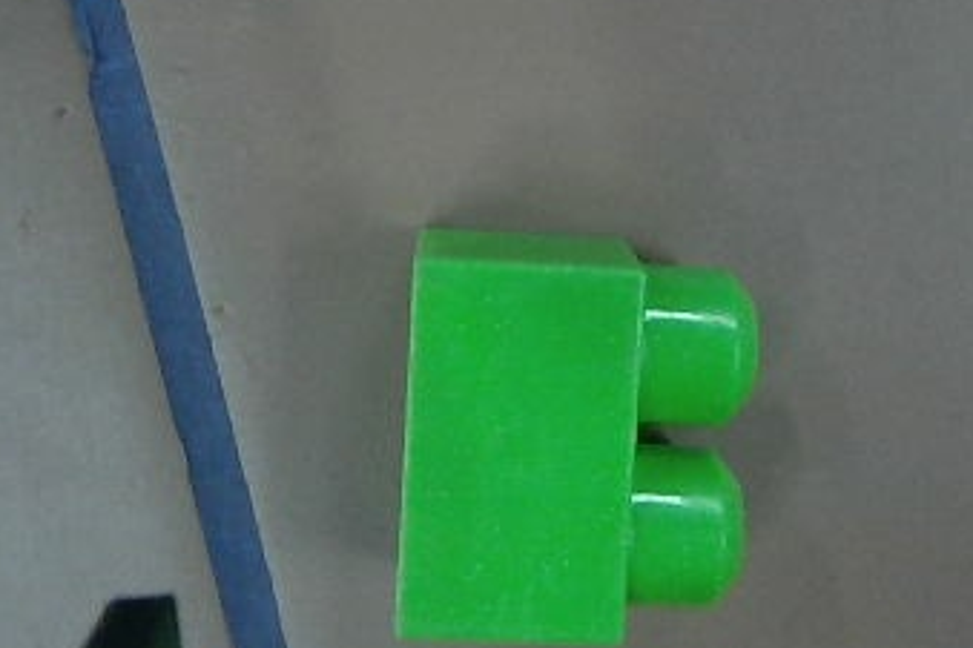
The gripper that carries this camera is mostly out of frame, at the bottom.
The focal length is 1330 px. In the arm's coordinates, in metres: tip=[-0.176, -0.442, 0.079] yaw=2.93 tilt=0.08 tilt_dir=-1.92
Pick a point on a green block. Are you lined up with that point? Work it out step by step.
Green block: at (549, 520)
Going straight down, the gripper lands at: (553, 487)
Gap right in the picture ≈ -0.001 m
Gap up in the picture ≈ -0.005 m
Picture right, in the arm's axes = (cos(yaw), sin(yaw)) = (cos(2.93), sin(2.93)) = (-0.978, 0.210)
Picture up, in the arm's axes = (-sin(yaw), cos(yaw)) = (-0.210, -0.978)
Move = gap right × picture right + gap up × picture up = -0.001 × (-0.978, 0.210) + (-0.005) × (-0.210, -0.978) = (0.002, 0.005) m
Goal = tip + move = (-0.176, -0.442) + (0.002, 0.005) = (-0.174, -0.437) m
Distance to move = √(0.002² + 0.005²) = 0.005 m
Lined up (within 0.02 m)? 0.005 < 0.02, so yes
